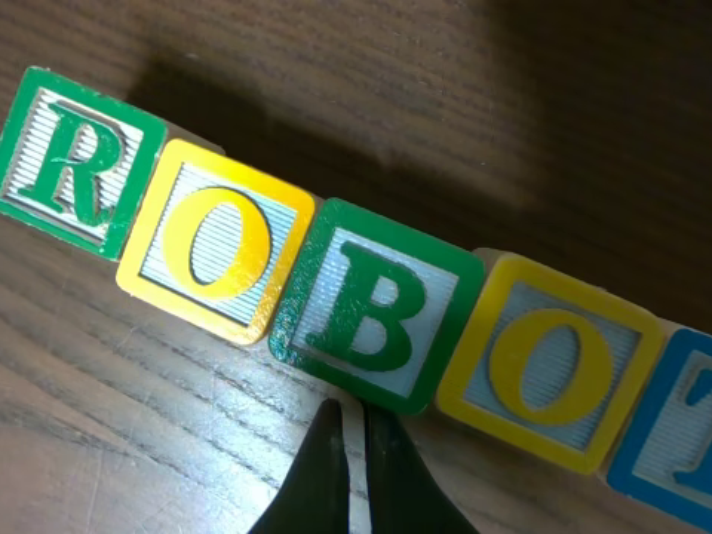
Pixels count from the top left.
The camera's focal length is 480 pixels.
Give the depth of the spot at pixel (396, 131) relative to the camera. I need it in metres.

0.110 m

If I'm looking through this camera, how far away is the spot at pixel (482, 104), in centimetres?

10.8 cm

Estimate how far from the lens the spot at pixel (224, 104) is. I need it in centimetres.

11.3 cm

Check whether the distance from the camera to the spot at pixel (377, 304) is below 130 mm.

yep

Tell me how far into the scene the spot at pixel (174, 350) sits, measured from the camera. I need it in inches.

4.6 in

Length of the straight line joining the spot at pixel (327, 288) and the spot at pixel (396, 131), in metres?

0.046 m

